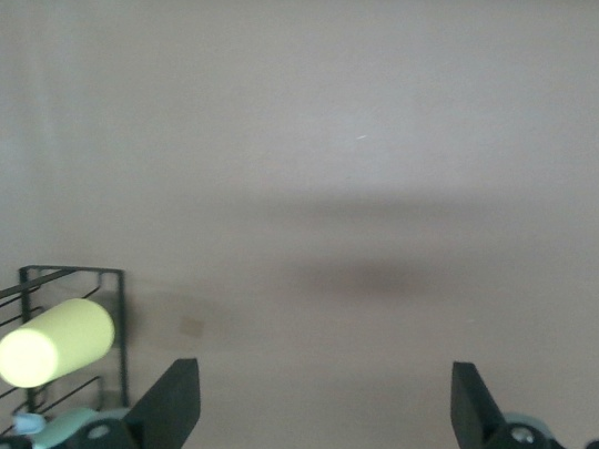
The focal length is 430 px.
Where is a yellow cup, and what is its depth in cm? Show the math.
Location: (70, 335)
Endpoints: (40, 315), (68, 372)
Apparent span = sqrt((68 - 40)^2 + (372 - 315)^2) = 64 px
Physical span ≈ 6.4 cm
Distance from the camera = focal length * physical span / apparent span = 430 * 6.4 / 64 = 43.0 cm
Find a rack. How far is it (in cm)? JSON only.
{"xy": [70, 282], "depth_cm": 54.9}
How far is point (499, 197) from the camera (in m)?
0.51
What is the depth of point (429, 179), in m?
0.51
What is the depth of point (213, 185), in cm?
52.5
